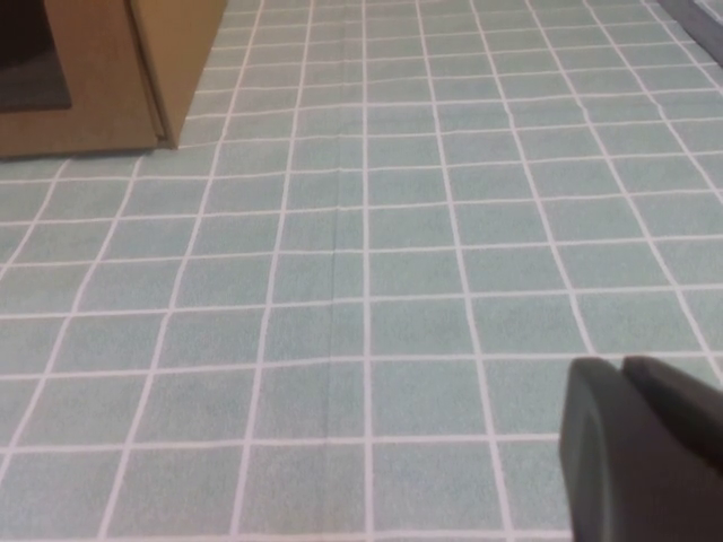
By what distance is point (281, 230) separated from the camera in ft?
1.240

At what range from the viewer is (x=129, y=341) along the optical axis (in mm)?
320

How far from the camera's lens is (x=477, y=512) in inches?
9.57

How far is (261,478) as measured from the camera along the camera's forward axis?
0.850 ft

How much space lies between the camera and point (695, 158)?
407mm

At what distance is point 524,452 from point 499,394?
29 millimetres

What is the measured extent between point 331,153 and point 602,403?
365 mm

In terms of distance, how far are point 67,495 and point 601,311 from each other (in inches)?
9.38

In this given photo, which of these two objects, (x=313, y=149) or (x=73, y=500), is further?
(x=313, y=149)

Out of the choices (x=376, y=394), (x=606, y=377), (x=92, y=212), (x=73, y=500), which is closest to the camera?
(x=606, y=377)

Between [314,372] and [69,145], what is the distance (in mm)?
254

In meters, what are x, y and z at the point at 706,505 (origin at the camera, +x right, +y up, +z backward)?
(0.029, -0.018, -0.055)

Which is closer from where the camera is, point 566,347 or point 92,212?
point 566,347

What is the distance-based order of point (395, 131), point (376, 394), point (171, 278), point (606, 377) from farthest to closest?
point (395, 131) → point (171, 278) → point (376, 394) → point (606, 377)

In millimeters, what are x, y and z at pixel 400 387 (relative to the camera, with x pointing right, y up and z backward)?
(20, -46, -288)

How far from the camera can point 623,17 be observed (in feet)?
1.885

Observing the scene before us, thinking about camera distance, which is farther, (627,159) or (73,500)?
(627,159)

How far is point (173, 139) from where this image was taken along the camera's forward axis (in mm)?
449

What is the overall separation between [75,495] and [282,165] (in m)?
0.238

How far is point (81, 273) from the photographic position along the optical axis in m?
0.360

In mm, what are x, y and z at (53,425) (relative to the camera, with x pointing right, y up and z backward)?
(-124, -61, -285)

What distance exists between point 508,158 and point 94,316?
0.835ft

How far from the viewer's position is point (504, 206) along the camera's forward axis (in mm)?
382
